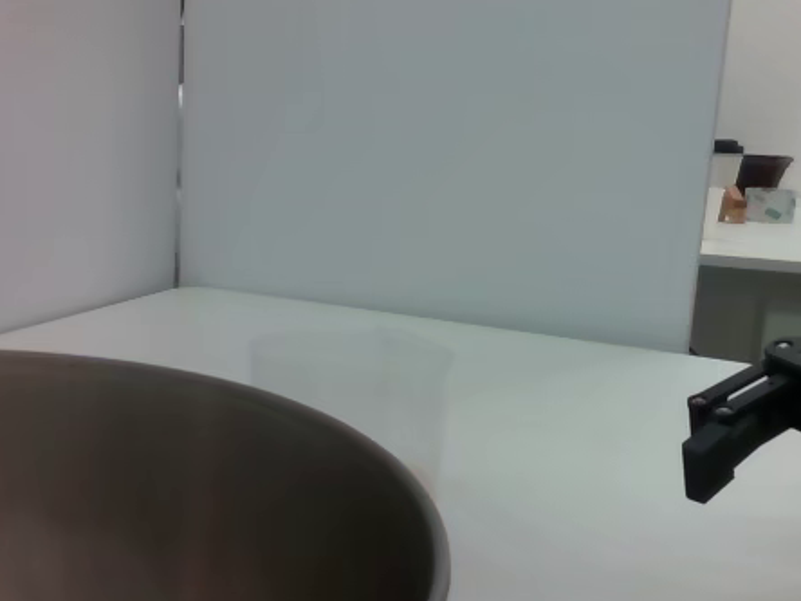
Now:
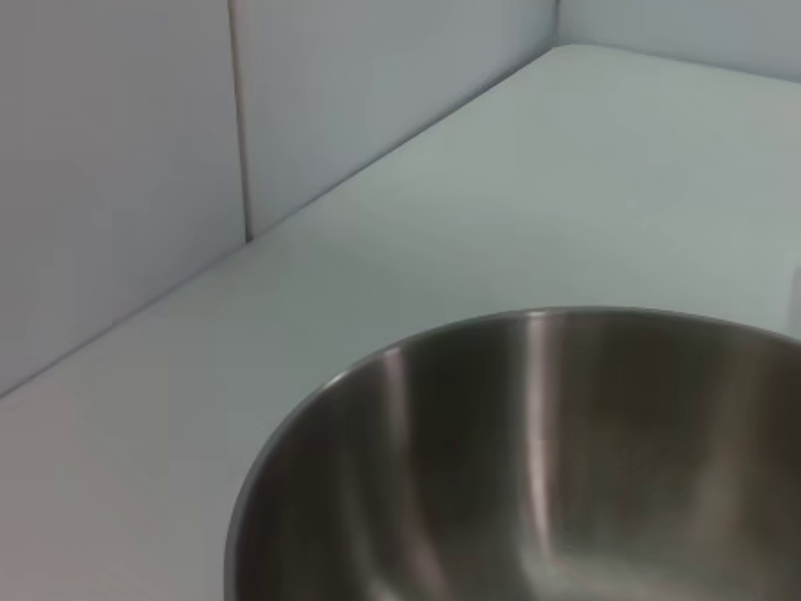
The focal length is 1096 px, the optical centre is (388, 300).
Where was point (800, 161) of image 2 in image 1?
[381, 361]
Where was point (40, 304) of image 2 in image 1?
out of view
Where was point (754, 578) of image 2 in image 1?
out of view
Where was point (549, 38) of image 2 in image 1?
[169, 283]
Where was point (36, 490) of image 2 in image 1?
out of view
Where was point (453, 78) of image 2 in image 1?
[38, 290]
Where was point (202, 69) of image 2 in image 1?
out of view
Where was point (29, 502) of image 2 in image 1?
out of view
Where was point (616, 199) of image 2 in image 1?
hidden
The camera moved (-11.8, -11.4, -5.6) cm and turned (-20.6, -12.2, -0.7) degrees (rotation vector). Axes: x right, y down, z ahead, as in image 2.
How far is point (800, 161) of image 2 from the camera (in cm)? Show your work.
In image 1: (381, 361)
Lens distortion: small
Without the rotation = (381, 361) rotated by (20.6, 12.2, 0.7) degrees = (627, -47)
Disparity in y = -47 − 161 = -208 px
Pixels from centre = -47 − 300 = -347 px
Depth = (focal length × move down − pixels from centre × move ahead) / disparity = (1096 × (-11.4) − (-347) × (-5.6)) / (-208) = (-12494.4 − 1943.2) / (-208) = -14437.6 / (-208) = 69.4 cm
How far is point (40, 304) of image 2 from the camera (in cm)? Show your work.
In image 1: out of view, so can't triangulate
Depth ≈ 48.9 cm
